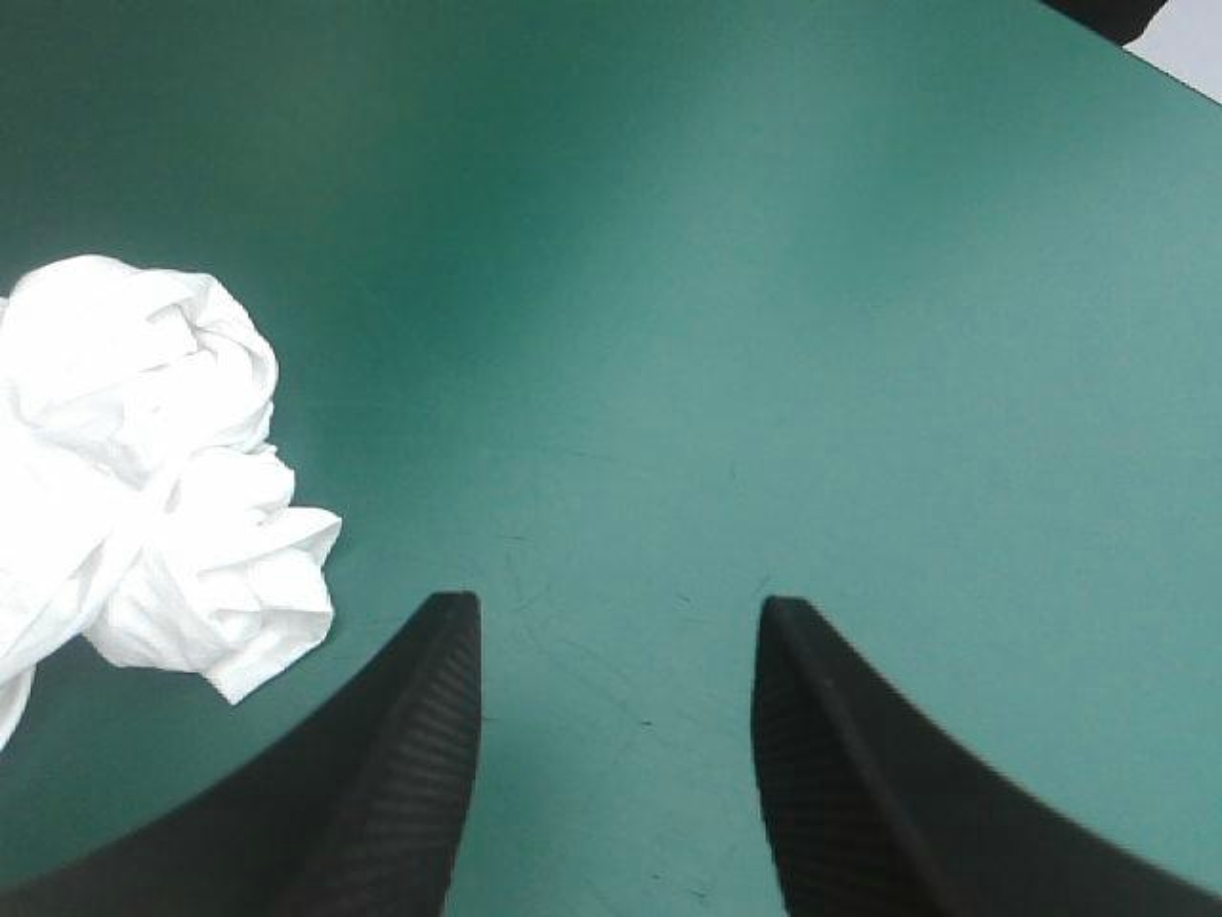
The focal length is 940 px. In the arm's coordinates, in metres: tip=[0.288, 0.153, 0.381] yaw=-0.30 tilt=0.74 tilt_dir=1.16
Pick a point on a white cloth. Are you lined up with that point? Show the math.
White cloth: pixel (155, 539)
Spot straight below the gripper: (530, 742)
Offset right in the picture ≈ -0.161 m
Offset up in the picture ≈ 0.076 m
Picture right, in the arm's axes = (cos(yaw), sin(yaw)) = (cos(-0.30), sin(-0.30)) = (0.955, -0.296)
Picture up, in the arm's axes = (-sin(yaw), cos(yaw)) = (0.296, 0.955)
Move = offset right * picture right + offset up * picture up = -0.161 * (0.955, -0.296) + 0.076 * (0.296, 0.955) = (-0.131, 0.120) m
Target = tip + move = (0.288, 0.153) + (-0.131, 0.120) = (0.157, 0.273) m
Distance to move = sqrt((-0.131)^2 + 0.120^2) = 0.178 m
Lined up (within 0.02 m)? 0.178 >= 0.02, so no
